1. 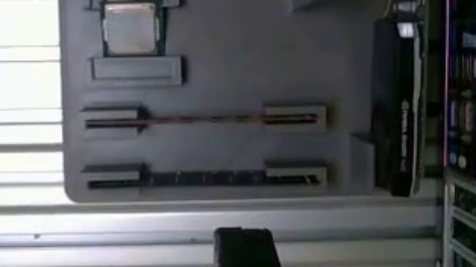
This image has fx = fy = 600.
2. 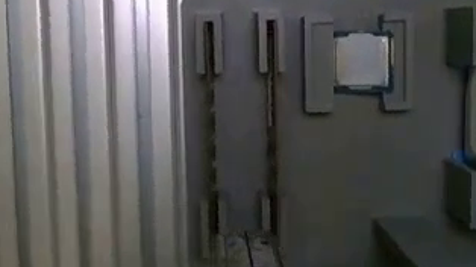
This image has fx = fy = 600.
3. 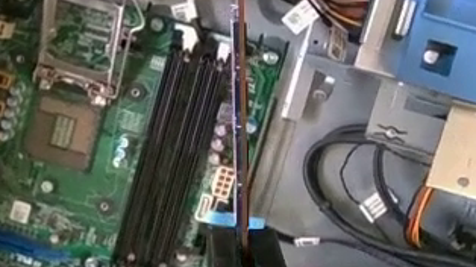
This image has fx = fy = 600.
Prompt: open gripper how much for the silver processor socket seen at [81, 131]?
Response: 1.7 in.

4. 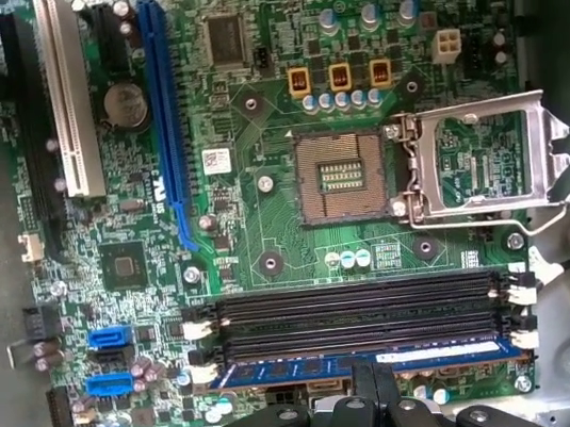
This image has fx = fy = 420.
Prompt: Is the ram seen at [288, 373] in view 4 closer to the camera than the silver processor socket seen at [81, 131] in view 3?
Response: Yep.

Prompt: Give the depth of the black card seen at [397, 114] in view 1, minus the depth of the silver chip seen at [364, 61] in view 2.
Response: -2.1 in.

